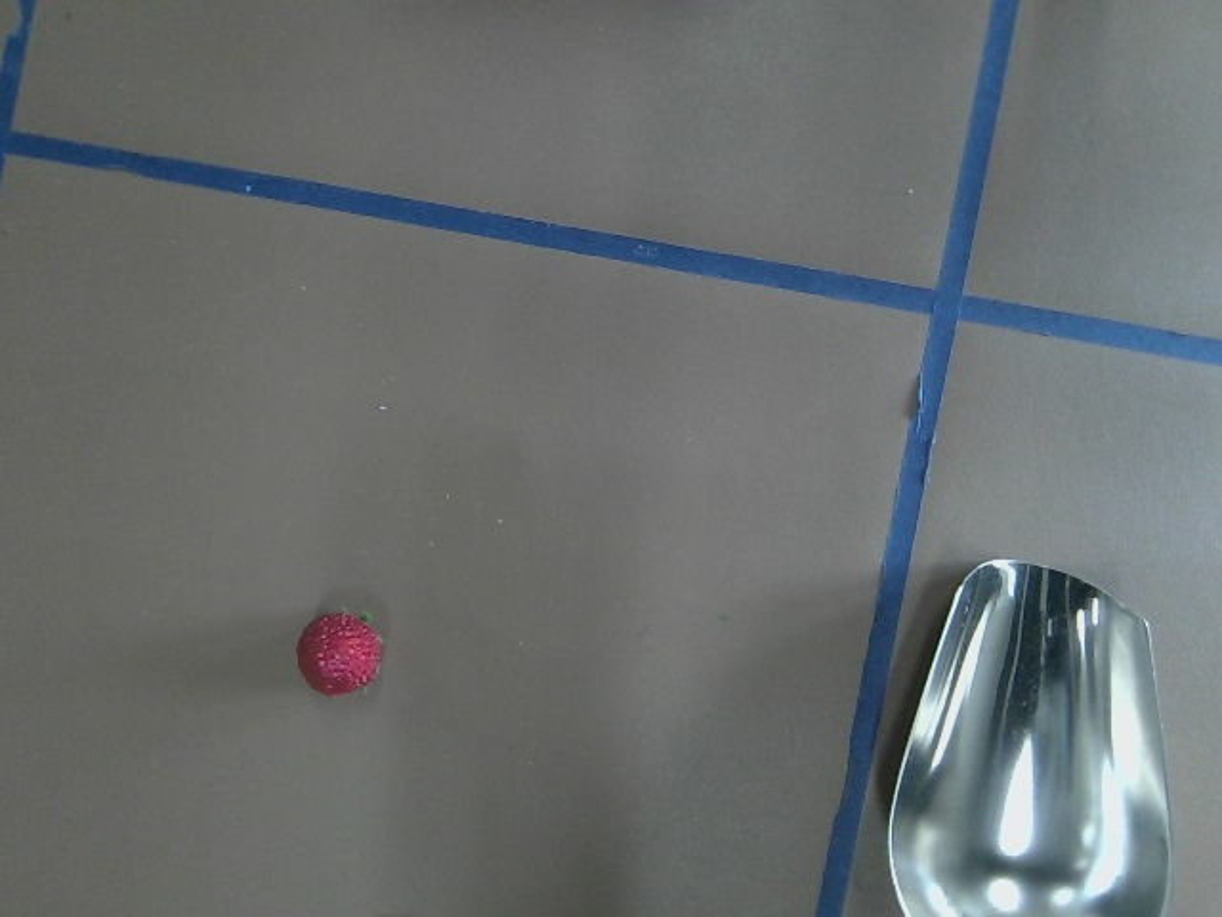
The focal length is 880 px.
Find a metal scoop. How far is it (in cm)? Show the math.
Position in the image: (1032, 747)
Edges: (907, 738), (1161, 738)
Size in the image = 1161 − 907 = 254 px
Physical size ≈ 9.3 cm
Distance = focal length × physical size ÷ size in the image = 880 × 9.3 ÷ 254 = 32.2 cm
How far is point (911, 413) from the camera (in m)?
0.35
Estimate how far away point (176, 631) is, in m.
0.36
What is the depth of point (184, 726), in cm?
36.3
